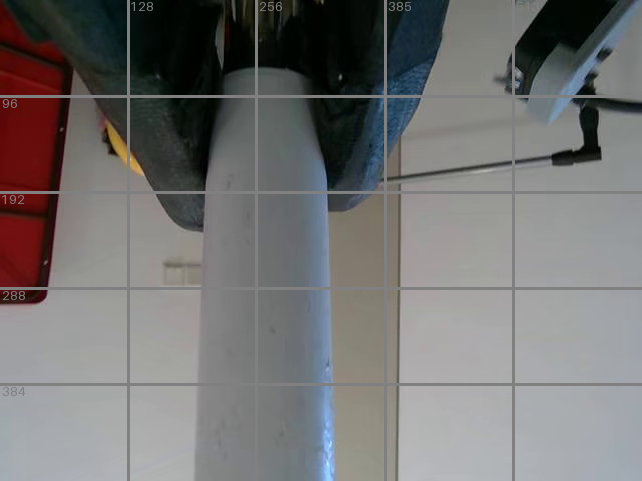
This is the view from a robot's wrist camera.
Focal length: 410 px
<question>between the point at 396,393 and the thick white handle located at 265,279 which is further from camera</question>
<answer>the point at 396,393</answer>
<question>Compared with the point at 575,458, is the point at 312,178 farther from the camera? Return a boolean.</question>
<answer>False</answer>
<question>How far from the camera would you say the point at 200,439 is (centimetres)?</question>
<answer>I'd estimate 6.3 cm.</answer>
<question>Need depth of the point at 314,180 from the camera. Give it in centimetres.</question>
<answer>Somewhere near 6.9 cm.</answer>
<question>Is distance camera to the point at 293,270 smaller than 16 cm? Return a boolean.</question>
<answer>True</answer>
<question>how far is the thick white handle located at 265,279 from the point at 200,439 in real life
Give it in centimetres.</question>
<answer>It comes to 2.7 cm.</answer>
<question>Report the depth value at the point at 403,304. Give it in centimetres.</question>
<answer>Its depth is about 105.9 cm.</answer>
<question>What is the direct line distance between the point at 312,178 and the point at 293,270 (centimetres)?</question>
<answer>Looks like 1.6 cm.</answer>
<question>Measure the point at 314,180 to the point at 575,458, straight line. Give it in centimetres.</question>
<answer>I get 101.3 cm.</answer>
